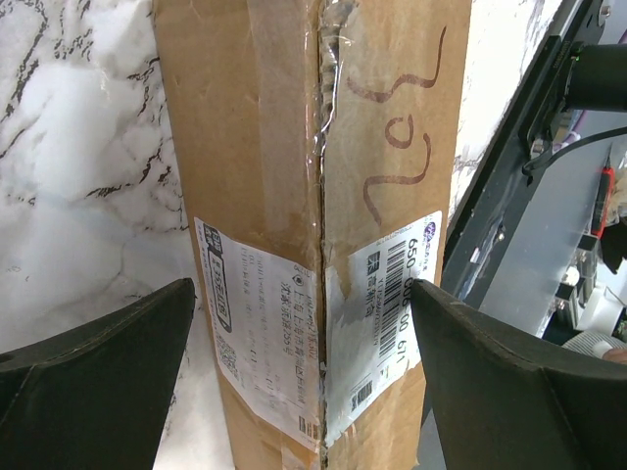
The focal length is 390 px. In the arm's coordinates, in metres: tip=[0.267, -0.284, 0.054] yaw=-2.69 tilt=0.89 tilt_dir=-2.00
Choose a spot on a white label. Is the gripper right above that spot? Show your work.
White label: pixel (373, 345)
Where the gripper would land: (299, 287)
Gap right in the picture ≈ 0.007 m
Gap up in the picture ≈ -0.013 m
Picture right, in the arm's axes = (cos(yaw), sin(yaw)) = (cos(-2.69), sin(-2.69)) = (-0.900, -0.436)
Picture up, in the arm's axes = (-sin(yaw), cos(yaw)) = (0.436, -0.900)
Move = gap right × picture right + gap up × picture up = 0.007 × (-0.900, -0.436) + (-0.013) × (0.436, -0.900) = (-0.012, 0.009) m
Goal = tip + move = (0.267, -0.284) + (-0.012, 0.009) = (0.255, -0.275) m
Length of the move = √((-0.012)² + 0.009²) = 0.015 m
Lined up (within 0.02 m)? 0.015 < 0.02, so yes
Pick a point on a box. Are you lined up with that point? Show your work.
Box: pixel (314, 110)
Where the gripper would land: (299, 287)
Gap right in the picture ≈ -0.025 m, after correcting for the viewing angle (in raw pixels, the point is right of the landing spot)
Gap up in the picture ≈ 0.066 m
Picture right, in the arm's axes = (cos(yaw), sin(yaw)) = (cos(-2.69), sin(-2.69)) = (-0.900, -0.436)
Picture up, in the arm's axes = (-sin(yaw), cos(yaw)) = (0.436, -0.900)
Move = gap right × picture right + gap up × picture up = -0.025 × (-0.900, -0.436) + 0.066 × (0.436, -0.900) = (0.051, -0.049) m
Goal = tip + move = (0.267, -0.284) + (0.051, -0.049) = (0.318, -0.333) m
Length of the move = √(0.051² + (-0.049)²) = 0.071 m
Lined up (within 0.02 m)? 0.071 ≥ 0.02, so no
